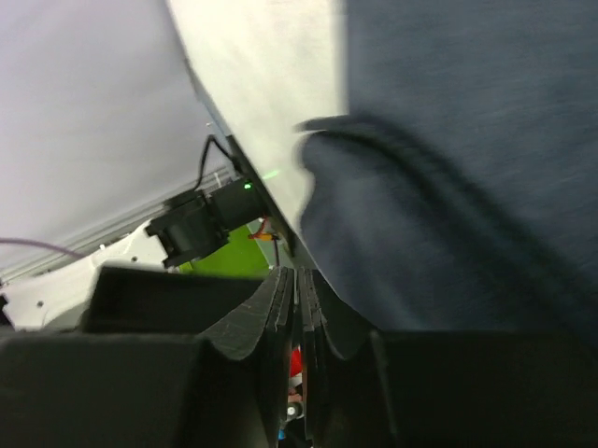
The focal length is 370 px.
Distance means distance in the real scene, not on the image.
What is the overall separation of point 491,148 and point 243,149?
0.432 meters

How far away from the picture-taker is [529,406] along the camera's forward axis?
0.029 metres

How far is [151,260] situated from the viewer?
0.459 meters

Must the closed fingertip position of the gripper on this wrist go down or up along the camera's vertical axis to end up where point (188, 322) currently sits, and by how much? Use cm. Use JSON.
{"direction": "down", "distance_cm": 2.3}

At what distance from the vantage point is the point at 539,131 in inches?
3.24

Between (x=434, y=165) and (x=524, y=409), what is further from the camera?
(x=434, y=165)

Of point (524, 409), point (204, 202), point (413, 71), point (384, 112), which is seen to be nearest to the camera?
point (524, 409)

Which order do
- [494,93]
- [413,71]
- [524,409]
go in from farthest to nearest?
1. [413,71]
2. [494,93]
3. [524,409]

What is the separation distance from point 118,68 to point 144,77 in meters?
0.044

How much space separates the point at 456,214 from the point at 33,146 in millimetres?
721

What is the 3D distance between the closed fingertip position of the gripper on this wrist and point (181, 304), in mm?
50

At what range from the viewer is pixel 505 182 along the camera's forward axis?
0.326 ft

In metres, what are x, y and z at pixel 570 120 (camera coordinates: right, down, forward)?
(0.056, -0.021, 0.075)

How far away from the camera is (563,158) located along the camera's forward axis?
7.9cm

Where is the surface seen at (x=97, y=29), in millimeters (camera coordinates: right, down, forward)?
(-294, -285, 536)

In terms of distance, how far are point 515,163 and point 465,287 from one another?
2.03 inches

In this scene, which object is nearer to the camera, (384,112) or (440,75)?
(440,75)

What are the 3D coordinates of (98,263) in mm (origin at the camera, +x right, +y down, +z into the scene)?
(-244, 50, 448)

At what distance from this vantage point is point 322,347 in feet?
0.242

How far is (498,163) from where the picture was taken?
0.324 ft

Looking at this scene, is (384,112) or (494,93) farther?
(384,112)

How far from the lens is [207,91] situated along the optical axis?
567 mm

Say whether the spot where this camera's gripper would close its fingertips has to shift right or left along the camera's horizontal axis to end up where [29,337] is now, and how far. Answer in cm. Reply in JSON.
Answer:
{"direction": "left", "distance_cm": 2.2}

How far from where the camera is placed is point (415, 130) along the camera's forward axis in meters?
0.126

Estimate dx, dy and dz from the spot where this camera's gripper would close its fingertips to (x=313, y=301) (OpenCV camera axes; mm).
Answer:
(7, 3, -47)

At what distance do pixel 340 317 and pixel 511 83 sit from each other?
0.068 m

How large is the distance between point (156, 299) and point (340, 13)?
13.7 cm
